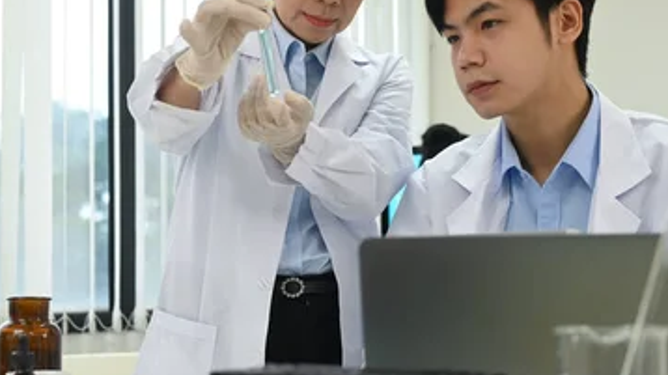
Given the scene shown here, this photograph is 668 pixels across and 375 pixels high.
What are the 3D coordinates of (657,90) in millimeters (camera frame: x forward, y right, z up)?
(4860, 1182, 355)

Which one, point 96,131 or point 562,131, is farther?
point 96,131

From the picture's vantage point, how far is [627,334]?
2.86ft

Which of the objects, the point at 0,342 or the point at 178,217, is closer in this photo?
the point at 0,342

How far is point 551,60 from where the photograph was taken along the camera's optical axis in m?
1.92

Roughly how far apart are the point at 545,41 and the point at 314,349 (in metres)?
0.57

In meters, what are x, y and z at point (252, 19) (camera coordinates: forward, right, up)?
(1.81, -0.11, 0.23)

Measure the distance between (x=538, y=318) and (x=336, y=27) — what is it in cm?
107

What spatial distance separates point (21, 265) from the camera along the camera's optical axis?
3624 millimetres

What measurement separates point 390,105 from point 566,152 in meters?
0.34

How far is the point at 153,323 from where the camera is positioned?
2.02 m

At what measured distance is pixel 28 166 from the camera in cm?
365

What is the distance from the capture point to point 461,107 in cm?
530

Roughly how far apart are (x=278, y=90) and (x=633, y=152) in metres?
0.52

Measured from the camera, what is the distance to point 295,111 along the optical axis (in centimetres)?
189

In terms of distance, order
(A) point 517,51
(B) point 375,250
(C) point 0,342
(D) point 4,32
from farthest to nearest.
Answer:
(D) point 4,32 → (A) point 517,51 → (C) point 0,342 → (B) point 375,250

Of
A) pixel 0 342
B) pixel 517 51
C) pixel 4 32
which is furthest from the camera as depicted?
pixel 4 32

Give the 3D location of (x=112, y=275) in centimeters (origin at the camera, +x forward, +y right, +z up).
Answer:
(393, -66, -26)

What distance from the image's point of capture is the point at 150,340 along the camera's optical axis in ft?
6.59

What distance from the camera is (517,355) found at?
1079 millimetres

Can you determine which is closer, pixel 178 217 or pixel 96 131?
pixel 178 217

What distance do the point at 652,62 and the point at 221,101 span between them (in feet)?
10.3

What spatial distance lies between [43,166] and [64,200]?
0.13 metres
